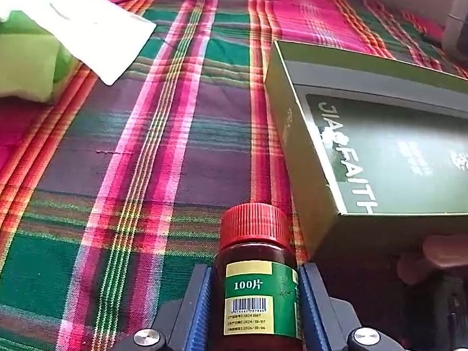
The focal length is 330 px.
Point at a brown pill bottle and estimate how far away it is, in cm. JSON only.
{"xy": [254, 321], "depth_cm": 9.6}
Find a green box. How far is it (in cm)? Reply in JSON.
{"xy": [398, 153], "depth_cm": 20.8}
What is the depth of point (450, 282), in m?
0.128
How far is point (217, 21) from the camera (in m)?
0.300
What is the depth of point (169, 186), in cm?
16.3
